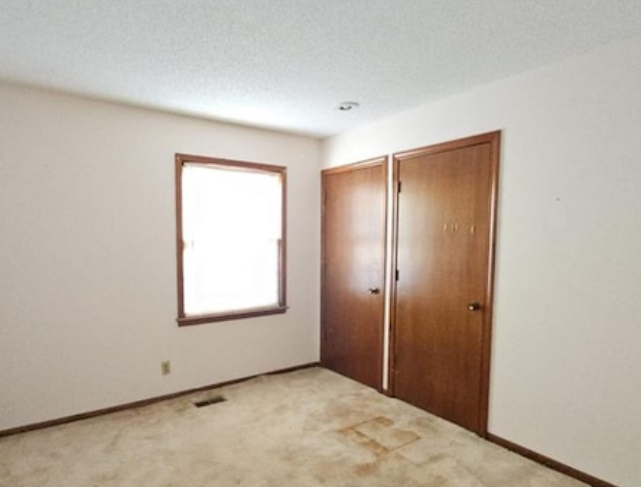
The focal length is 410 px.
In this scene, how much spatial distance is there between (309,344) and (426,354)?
1494 millimetres

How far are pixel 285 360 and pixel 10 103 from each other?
129 inches

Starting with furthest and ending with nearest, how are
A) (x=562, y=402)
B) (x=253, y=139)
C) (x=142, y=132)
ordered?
1. (x=253, y=139)
2. (x=142, y=132)
3. (x=562, y=402)

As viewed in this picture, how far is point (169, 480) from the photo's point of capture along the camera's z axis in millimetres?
2322

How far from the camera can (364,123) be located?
159 inches

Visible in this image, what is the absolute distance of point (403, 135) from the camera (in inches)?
145

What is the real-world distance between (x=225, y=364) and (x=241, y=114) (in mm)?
2323

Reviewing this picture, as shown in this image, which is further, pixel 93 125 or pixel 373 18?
pixel 93 125

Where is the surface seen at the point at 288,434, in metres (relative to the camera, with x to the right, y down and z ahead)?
(-0.25, 1.40, 2.96)

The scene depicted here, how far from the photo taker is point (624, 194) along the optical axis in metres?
2.48

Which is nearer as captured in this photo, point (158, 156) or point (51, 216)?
point (51, 216)

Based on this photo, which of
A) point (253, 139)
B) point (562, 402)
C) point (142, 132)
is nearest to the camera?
point (562, 402)

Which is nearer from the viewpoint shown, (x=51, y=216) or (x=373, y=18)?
(x=373, y=18)

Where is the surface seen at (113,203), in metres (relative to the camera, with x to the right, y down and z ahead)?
(-1.69, -0.32, 3.20)

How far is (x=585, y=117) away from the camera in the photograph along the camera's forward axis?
2.63 metres

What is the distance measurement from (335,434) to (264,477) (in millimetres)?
739

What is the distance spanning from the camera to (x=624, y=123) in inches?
97.7

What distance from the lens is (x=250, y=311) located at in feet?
13.3

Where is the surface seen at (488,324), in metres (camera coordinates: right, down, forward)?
(1.17, 0.58, 3.06)

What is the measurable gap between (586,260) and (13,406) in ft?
13.0

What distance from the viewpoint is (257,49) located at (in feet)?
7.88

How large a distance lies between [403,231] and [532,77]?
1396 millimetres

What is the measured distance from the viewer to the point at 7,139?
2.73m
